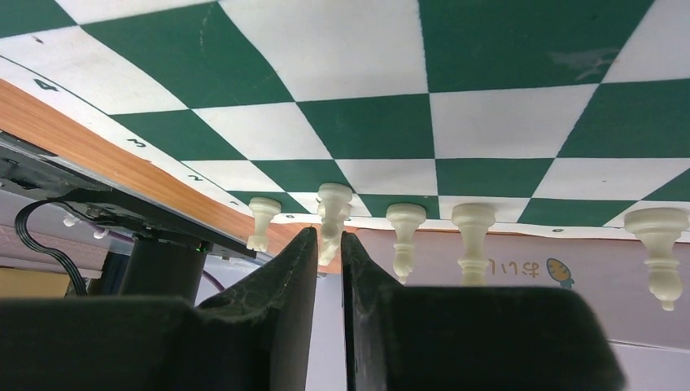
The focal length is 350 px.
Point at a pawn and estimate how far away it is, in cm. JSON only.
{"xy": [657, 224], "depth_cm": 13.5}
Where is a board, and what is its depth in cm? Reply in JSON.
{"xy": [439, 103], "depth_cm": 9.1}
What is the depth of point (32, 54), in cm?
9.2
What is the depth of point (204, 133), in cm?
12.6
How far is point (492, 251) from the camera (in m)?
0.20
